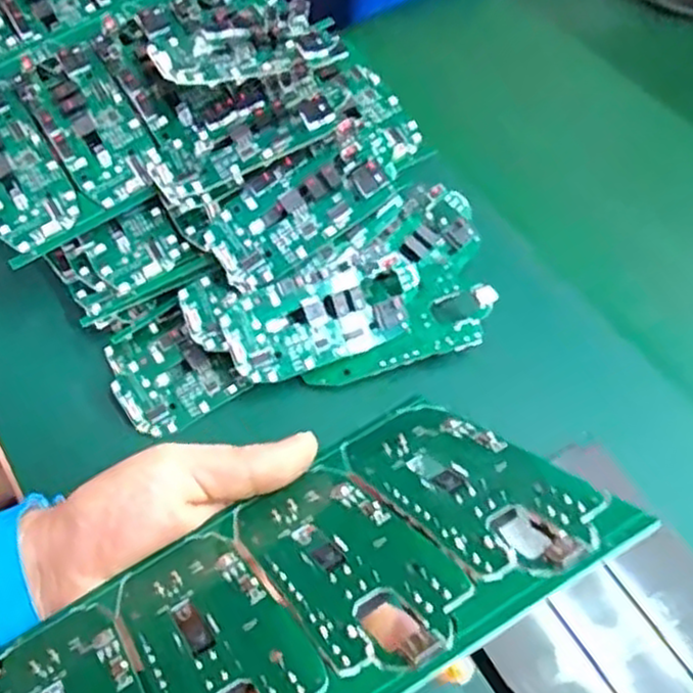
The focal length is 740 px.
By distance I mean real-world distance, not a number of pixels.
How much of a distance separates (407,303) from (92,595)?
0.207 metres

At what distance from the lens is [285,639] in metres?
0.211

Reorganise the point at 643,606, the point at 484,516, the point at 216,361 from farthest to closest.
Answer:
the point at 216,361, the point at 643,606, the point at 484,516

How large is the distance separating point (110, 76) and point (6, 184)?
0.081m

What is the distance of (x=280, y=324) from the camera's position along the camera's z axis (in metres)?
0.360

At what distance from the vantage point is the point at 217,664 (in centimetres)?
20.8

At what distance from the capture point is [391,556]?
23.1 centimetres

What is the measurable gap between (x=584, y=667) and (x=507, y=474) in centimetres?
11.7

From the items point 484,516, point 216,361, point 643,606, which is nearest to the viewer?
point 484,516

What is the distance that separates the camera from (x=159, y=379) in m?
0.362

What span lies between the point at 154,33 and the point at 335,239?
15.2 cm

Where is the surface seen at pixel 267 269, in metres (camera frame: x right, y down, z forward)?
(-0.041, -0.037, 0.361)

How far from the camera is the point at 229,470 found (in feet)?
0.871

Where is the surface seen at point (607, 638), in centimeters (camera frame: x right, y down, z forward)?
(10.2, 11.9, 32.2)

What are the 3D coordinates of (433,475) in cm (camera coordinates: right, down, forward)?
(2.7, 4.5, 26.1)

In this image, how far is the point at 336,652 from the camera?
203 mm

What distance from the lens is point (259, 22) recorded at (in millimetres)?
395

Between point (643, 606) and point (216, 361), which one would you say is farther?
point (216, 361)

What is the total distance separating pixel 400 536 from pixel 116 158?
0.805 feet

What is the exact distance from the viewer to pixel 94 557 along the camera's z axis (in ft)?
0.835

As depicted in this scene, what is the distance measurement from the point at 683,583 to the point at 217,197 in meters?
0.271

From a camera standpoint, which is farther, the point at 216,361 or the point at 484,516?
the point at 216,361
